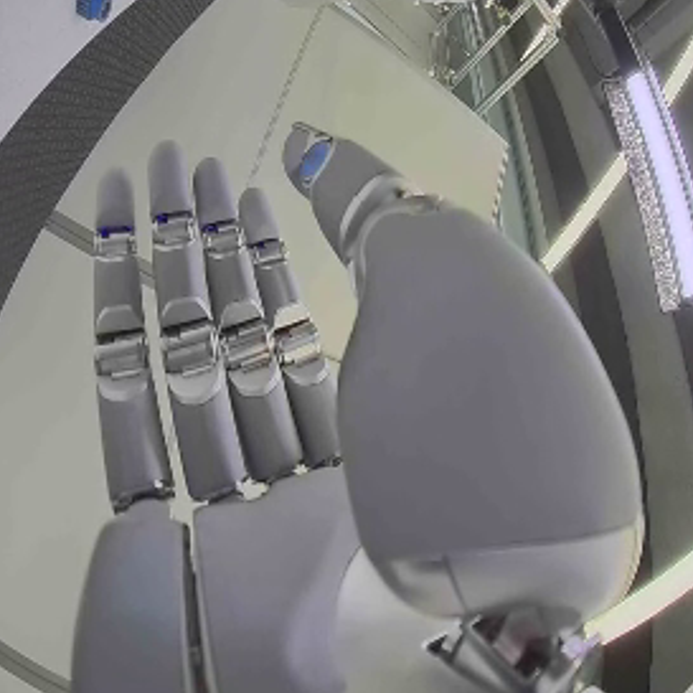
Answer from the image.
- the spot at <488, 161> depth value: 1.36 metres
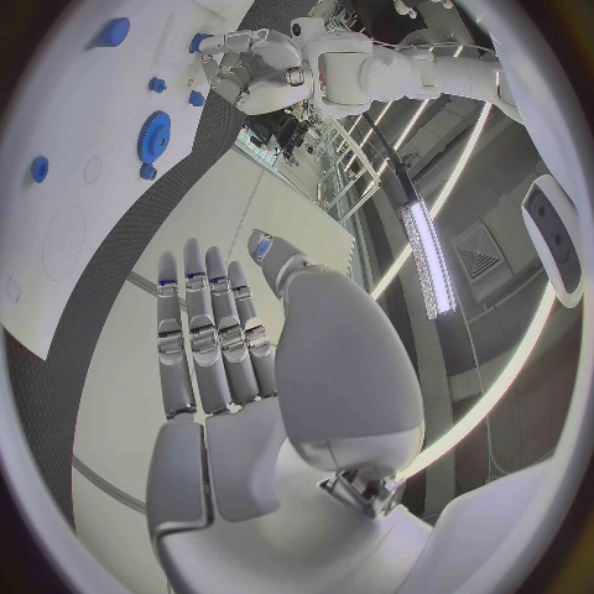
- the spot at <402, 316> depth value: 2.18 metres
